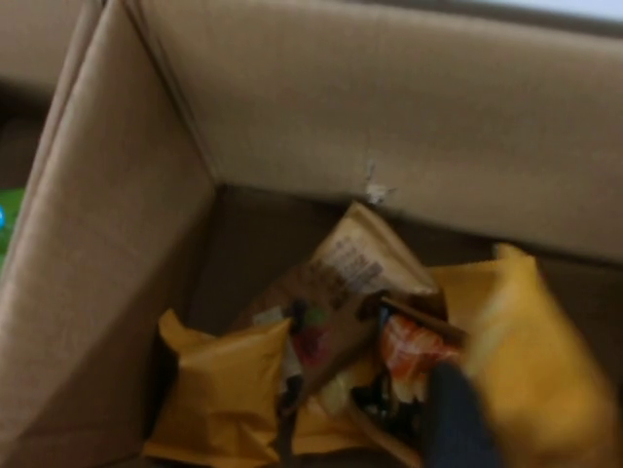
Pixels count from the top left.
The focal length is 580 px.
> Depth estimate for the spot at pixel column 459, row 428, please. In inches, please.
approx. 3.4 in
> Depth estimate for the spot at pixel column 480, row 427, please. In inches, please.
approx. 3.5 in
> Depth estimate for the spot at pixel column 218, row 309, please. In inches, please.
approx. 12.4 in
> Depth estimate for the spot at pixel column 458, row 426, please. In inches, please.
approx. 3.5 in
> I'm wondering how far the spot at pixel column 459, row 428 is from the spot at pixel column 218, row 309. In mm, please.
approx. 237 mm
